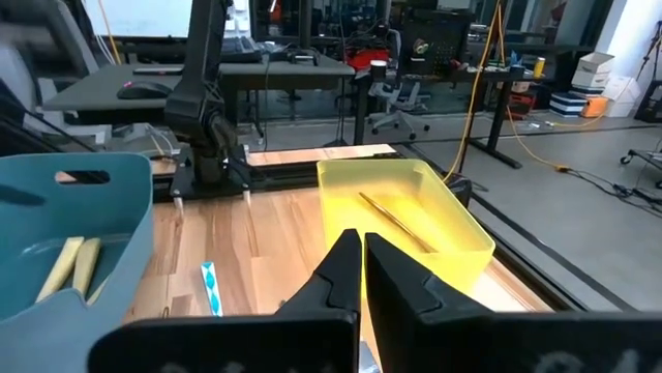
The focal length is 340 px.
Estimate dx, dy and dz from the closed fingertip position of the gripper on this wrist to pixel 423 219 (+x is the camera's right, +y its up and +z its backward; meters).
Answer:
(0.127, -0.034, -0.424)

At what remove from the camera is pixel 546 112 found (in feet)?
15.810

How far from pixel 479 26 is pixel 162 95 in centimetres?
224.9

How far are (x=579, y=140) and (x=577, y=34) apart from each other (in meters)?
2.003

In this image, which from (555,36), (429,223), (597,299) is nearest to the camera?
(429,223)

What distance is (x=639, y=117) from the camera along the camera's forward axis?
4650 millimetres

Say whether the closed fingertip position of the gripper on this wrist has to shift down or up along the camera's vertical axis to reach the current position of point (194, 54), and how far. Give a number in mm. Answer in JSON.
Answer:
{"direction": "up", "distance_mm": 211}

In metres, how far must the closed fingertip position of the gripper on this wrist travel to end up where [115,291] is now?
0.290

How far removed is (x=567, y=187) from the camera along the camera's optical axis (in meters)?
2.699

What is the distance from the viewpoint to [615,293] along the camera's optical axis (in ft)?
5.362

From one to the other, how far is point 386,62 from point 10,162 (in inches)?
92.25

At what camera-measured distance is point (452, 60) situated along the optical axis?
2.285 meters

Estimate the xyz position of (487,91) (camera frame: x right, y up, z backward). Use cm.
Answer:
(180.4, 113.2, -398.5)

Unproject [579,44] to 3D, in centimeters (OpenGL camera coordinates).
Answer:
(350.6, 205.4, -477.3)

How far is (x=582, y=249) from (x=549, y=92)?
3.766m

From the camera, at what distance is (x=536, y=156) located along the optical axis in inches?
128.15

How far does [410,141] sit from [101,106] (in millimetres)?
2992

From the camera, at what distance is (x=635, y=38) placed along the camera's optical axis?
14.444 ft

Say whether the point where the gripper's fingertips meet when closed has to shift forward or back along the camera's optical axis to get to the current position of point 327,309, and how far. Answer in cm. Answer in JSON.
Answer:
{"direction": "back", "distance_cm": 5.0}

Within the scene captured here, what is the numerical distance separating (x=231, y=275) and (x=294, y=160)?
35.5 centimetres

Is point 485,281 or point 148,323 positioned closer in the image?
point 148,323

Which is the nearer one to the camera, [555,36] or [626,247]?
[626,247]

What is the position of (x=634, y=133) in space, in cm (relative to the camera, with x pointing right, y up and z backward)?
(376.2, 67.1, -417.8)

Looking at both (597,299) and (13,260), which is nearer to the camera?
(13,260)

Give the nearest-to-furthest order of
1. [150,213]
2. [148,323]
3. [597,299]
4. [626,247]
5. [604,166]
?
[148,323] → [150,213] → [597,299] → [626,247] → [604,166]

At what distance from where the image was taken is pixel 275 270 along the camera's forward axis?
41.1 cm

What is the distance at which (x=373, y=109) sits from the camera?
367.9 cm
